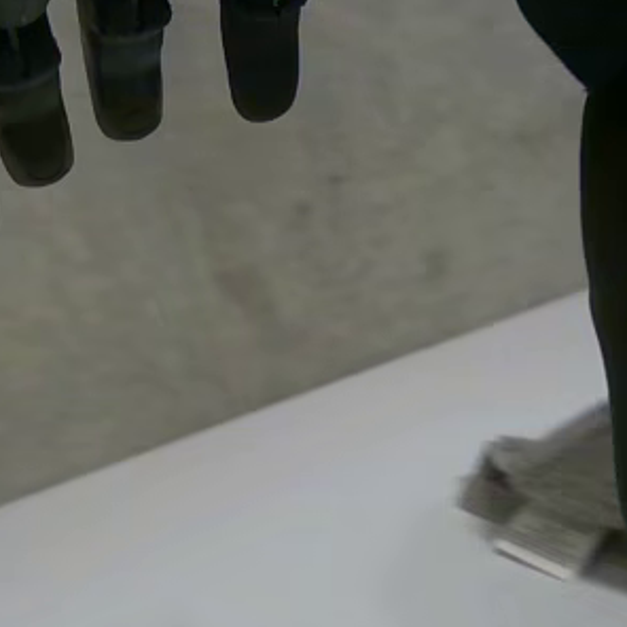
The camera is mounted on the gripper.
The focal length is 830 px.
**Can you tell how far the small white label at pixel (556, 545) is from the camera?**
411 mm

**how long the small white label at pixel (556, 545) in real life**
48 mm

